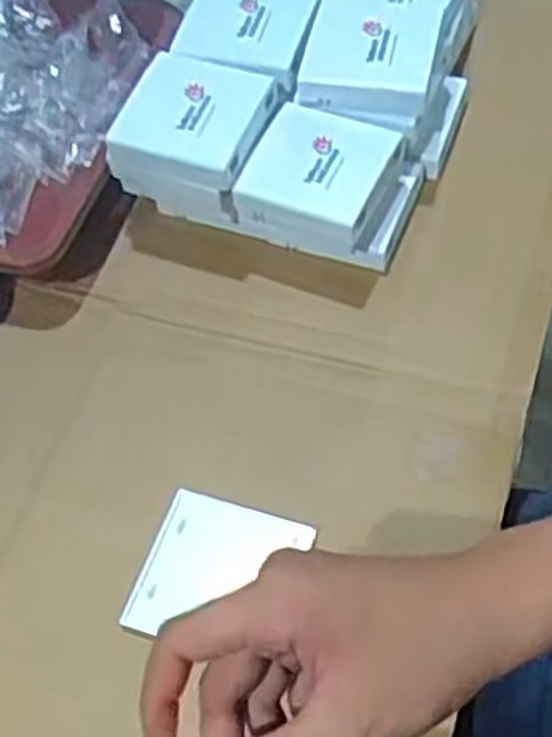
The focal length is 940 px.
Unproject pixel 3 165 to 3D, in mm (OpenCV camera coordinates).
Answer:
(-195, -145, 680)

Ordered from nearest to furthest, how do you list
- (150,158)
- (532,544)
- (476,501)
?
(532,544) → (476,501) → (150,158)

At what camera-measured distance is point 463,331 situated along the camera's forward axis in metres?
0.617

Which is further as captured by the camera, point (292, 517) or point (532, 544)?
point (292, 517)

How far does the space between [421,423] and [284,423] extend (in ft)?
0.277

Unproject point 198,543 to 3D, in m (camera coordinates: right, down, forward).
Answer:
(-0.044, 0.100, 0.534)

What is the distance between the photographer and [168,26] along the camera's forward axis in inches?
27.80

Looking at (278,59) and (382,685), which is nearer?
(382,685)

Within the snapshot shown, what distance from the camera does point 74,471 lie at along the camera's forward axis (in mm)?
596

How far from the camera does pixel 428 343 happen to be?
0.607 m

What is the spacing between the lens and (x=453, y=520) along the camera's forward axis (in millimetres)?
535

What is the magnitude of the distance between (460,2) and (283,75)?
17.5 cm

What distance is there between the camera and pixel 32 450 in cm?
59.8

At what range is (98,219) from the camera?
25.57 inches

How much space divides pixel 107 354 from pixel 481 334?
24.5cm

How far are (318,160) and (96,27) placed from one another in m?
0.227

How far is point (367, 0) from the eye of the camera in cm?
64.7

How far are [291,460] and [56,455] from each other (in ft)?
0.498

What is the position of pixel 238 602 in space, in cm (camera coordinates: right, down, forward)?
(-1.4, 8.7, 34.8)

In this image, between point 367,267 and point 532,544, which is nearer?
point 532,544

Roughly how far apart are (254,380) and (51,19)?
0.331m

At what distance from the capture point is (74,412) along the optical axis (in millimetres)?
606

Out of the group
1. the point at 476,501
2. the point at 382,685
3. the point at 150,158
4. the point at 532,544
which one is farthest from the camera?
the point at 150,158
